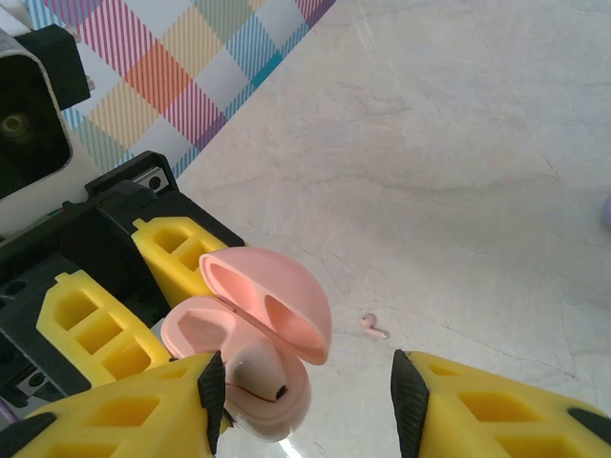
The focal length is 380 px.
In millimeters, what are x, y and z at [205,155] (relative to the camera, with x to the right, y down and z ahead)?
(-173, -137, 681)

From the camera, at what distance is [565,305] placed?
0.31 m

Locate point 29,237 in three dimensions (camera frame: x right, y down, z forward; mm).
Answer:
(-90, 2, 123)

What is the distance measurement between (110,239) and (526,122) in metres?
0.43

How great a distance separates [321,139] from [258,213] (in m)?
0.14

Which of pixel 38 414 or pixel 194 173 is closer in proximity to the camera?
pixel 38 414

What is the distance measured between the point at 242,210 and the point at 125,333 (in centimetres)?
45.8

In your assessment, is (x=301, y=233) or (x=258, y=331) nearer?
(x=258, y=331)

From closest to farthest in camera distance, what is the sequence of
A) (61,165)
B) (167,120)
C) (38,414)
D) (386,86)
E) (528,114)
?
(38,414), (61,165), (528,114), (386,86), (167,120)

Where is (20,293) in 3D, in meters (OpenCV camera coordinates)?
(-0.084, 0.019, 0.111)

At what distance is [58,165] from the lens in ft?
0.39

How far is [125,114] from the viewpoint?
2.102ft

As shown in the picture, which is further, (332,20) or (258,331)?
(332,20)

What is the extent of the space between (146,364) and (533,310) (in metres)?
0.32

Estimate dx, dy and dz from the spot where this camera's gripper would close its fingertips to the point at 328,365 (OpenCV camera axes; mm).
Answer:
(27, 103, 287)

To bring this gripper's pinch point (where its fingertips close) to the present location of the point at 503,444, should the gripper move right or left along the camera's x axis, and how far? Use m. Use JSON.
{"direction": "right", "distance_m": 0.028}

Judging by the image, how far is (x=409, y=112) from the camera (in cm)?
49.6

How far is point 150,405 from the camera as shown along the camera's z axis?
69mm

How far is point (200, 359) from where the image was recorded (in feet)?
0.28

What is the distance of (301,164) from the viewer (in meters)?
0.55

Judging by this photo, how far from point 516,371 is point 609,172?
0.670 ft

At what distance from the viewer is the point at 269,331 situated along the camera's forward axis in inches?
4.18

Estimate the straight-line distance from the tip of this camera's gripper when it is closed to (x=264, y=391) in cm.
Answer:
1.5

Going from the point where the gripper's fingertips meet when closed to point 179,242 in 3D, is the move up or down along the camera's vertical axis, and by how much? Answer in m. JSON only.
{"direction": "up", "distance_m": 0.031}

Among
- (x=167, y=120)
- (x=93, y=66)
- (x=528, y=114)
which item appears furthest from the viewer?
(x=167, y=120)

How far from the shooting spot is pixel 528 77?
0.43 meters

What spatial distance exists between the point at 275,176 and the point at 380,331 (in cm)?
28.8
